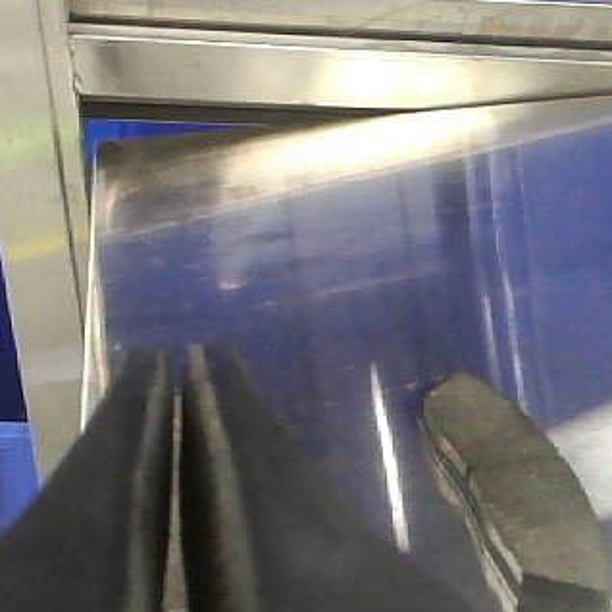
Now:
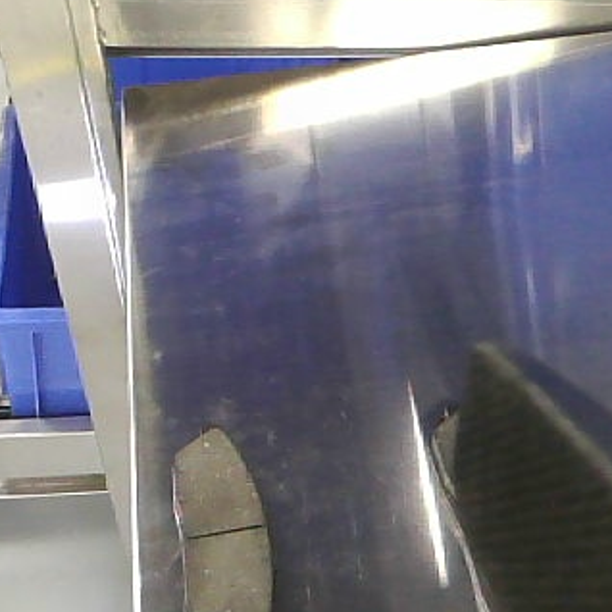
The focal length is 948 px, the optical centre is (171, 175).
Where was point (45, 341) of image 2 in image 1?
[4, 460]
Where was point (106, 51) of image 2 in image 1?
[81, 100]
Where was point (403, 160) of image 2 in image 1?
[382, 191]
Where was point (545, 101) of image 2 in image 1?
[524, 150]
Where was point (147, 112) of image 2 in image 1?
[119, 159]
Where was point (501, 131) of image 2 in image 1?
[483, 170]
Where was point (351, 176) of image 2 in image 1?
[329, 203]
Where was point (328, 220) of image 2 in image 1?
[302, 236]
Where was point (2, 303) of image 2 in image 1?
out of view
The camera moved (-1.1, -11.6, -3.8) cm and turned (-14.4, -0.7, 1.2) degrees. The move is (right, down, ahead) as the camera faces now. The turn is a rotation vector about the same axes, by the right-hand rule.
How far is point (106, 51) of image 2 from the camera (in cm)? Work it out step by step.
Match in image 1: (81, 100)
Lens distortion: small
With the camera's turn undone = (81, 100) rotated by (14.4, 0.7, -1.2) degrees = (84, -148)
Parallax in y = -148 - 51 = -199 px
Pixels from centre = -148 - 175 = -323 px
Depth = (focal length * move down - pixels from centre * move ahead) / parallax = (948 * (-11.6) - (-323) * (-3.8)) / (-199) = (-10996.8 - 1227.4) / (-199) = -12224.2 / (-199) = 61.4 cm
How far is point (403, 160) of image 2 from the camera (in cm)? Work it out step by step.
Match in image 1: (382, 191)
Lens distortion: small
With the camera's turn undone = (382, 191) rotated by (14.4, 0.7, -1.2) degrees = (398, -56)
Parallax in y = -56 - 160 = -216 px
Pixels from centre = -56 - 175 = -231 px
Depth = (focal length * move down - pixels from centre * move ahead) / parallax = (948 * (-11.6) - (-231) * (-3.8)) / (-216) = (-10996.8 - 877.8) / (-216) = -11874.6 / (-216) = 55.0 cm
